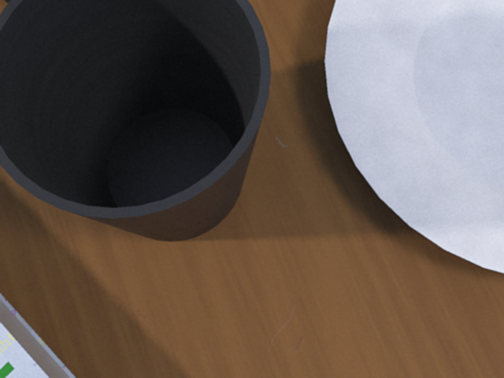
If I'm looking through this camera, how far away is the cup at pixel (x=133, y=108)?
29.8 centimetres

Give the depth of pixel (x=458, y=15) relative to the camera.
31.3 centimetres

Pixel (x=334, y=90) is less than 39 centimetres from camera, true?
Yes

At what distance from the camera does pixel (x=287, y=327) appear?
28.3 centimetres

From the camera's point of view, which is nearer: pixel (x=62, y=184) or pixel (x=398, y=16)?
Pixel (x=62, y=184)

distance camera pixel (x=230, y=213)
29.7 centimetres

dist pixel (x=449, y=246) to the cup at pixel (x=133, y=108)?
14.1 centimetres

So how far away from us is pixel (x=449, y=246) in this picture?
26.9 centimetres

